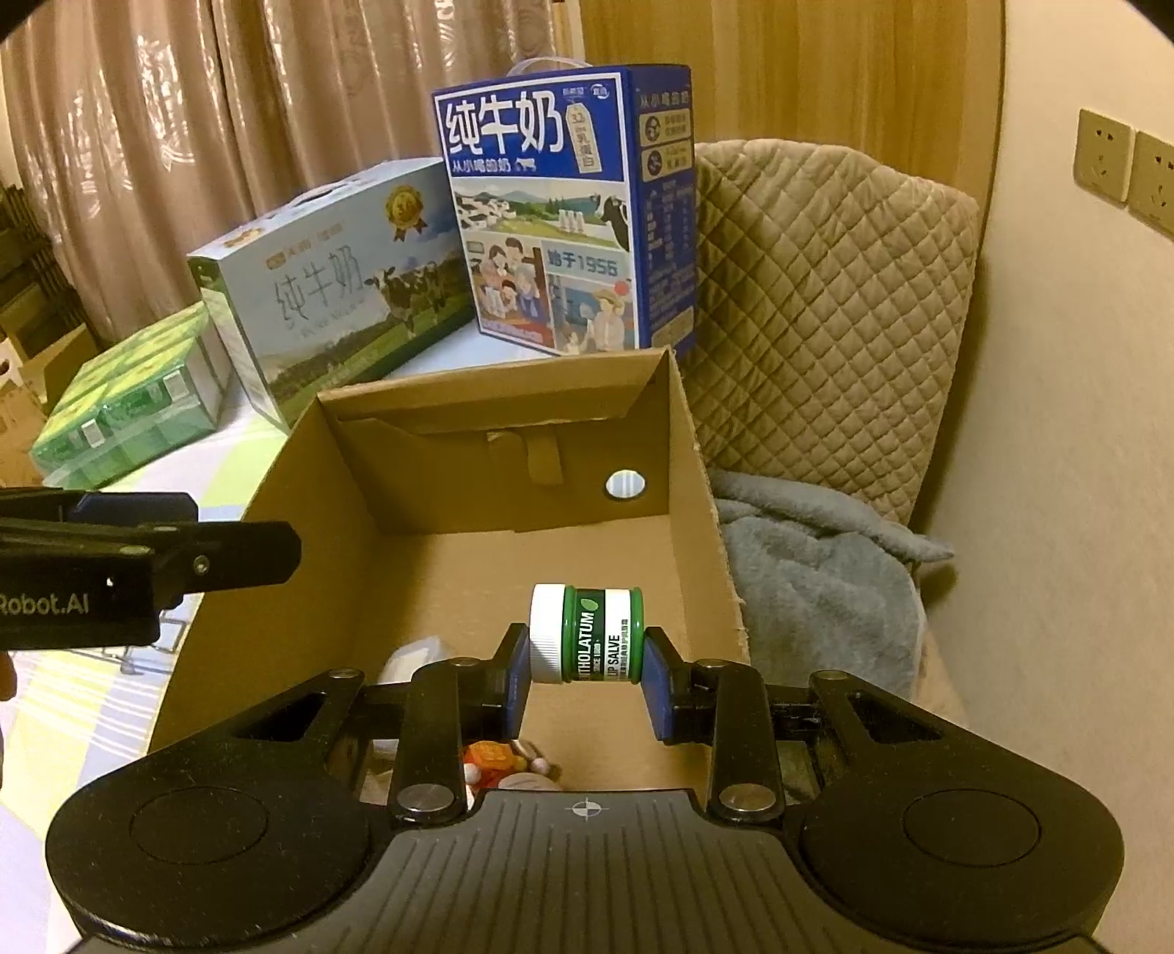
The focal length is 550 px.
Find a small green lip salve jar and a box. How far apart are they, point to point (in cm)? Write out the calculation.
Small green lip salve jar: at (585, 634), depth ~ 13.7 cm
Box: at (572, 166), depth ~ 37.3 cm
Gap across the image ~ 30.0 cm
Depth gap = 37.3 - 13.7 = 23.6 cm
Total distance = sqrt(gap across the image**2 + depth gap**2) = sqrt(30.0**2 + 23.6**2) = 38.2 cm
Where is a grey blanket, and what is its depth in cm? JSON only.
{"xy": [817, 564], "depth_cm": 61.3}
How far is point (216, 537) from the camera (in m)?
0.121
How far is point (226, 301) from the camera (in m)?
0.386
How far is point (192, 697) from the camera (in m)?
0.173
